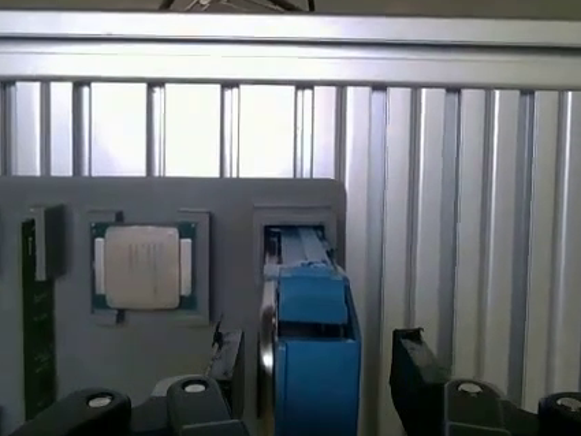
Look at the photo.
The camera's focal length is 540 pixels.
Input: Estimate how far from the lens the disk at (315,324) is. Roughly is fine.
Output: Around 14 cm.
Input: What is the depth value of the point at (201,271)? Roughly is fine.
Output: Around 28 cm.
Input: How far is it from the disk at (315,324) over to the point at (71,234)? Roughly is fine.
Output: Around 18 cm.
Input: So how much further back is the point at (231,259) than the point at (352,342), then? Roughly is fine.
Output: Around 15 cm.
